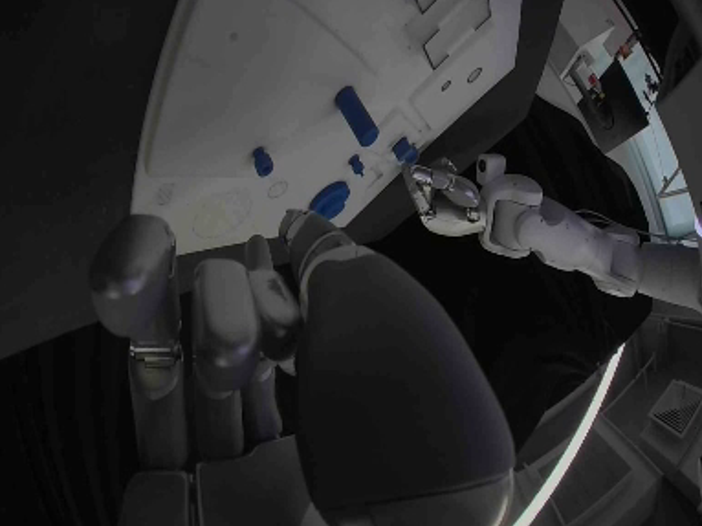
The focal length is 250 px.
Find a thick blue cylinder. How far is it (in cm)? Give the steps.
Position in the image: (351, 105)
Edge pixels: (341, 90), (372, 142)
Size in the image = sqrt((372 - 341)**2 + (142 - 90)**2) = 61 px
Actual size ~ 4.0 cm
Depth = focal length * actual size / size in the image = 250 * 4.0 / 61 = 16.4 cm
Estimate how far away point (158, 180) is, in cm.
14.7
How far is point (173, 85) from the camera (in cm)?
9.1
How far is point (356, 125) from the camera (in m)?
0.16
